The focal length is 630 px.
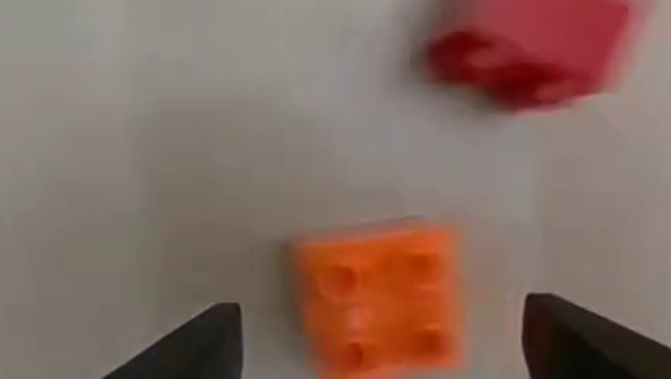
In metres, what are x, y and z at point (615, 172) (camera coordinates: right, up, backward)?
(0.069, 0.004, -0.158)

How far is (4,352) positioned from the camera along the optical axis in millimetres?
136

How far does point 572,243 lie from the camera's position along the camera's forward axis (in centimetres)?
15.7

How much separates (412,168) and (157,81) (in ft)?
0.20

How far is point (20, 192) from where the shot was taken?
135 mm

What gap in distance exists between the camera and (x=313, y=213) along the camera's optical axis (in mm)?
146

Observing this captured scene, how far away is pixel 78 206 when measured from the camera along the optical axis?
0.451 ft

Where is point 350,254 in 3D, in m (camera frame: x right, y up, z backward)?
(0.003, -0.014, -0.130)

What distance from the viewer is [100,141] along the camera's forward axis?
0.14 metres

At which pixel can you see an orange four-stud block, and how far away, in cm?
(373, 299), 13.0 cm

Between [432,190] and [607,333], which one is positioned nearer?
[607,333]

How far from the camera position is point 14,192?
0.14 meters

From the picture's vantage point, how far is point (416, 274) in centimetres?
13.1

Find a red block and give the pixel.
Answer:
(533, 24)

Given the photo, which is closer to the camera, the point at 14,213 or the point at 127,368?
the point at 127,368

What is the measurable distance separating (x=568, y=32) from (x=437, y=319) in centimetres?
6.2

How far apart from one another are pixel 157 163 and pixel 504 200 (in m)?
0.08

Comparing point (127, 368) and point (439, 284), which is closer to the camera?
point (127, 368)
